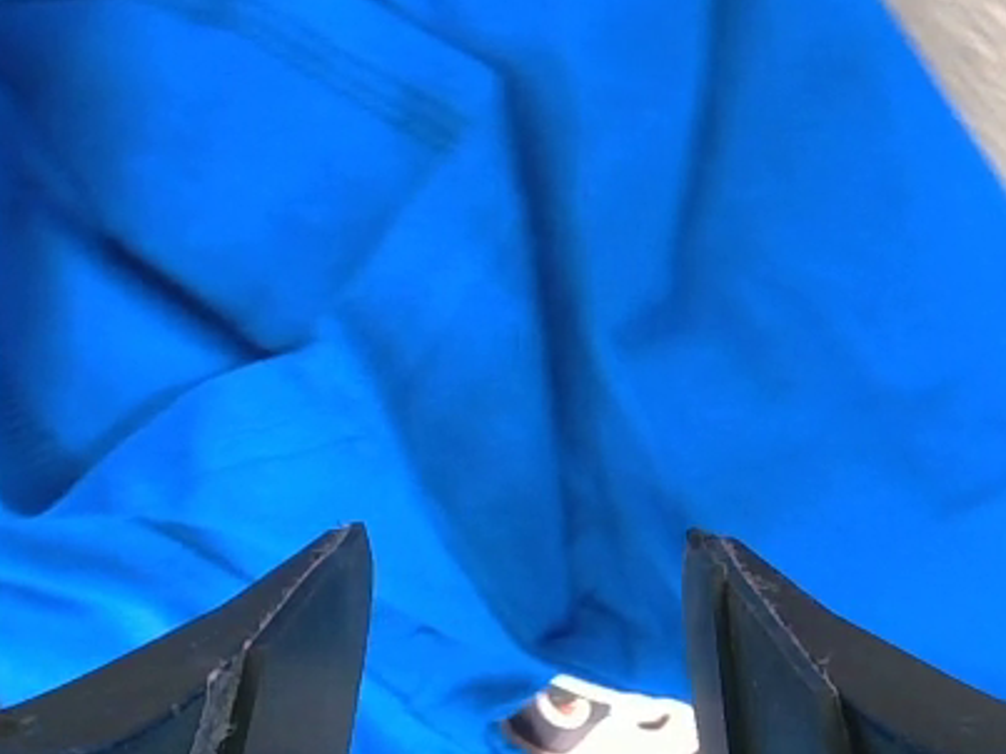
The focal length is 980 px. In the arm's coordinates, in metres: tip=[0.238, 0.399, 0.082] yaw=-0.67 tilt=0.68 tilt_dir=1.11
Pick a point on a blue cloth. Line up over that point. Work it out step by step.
Blue cloth: pixel (505, 203)
Where the gripper would land: (568, 483)
Gap right in the image ~ -0.012 m
Gap up in the image ~ 0.053 m
Image right, in the arm's axes = (cos(yaw), sin(yaw)) = (cos(-0.67), sin(-0.67)) = (0.784, -0.621)
Image up, in the arm's axes = (-sin(yaw), cos(yaw)) = (0.621, 0.784)
Move = gap right * image right + gap up * image up = -0.012 * (0.784, -0.621) + 0.053 * (0.621, 0.784) = (0.024, 0.049) m
Target = tip + move = (0.238, 0.399) + (0.024, 0.049) = (0.262, 0.448) m
Distance to move = sqrt(0.024**2 + 0.049**2) = 0.055 m
Lined up before moving (within 0.02 m)? 0.055 >= 0.02, so no
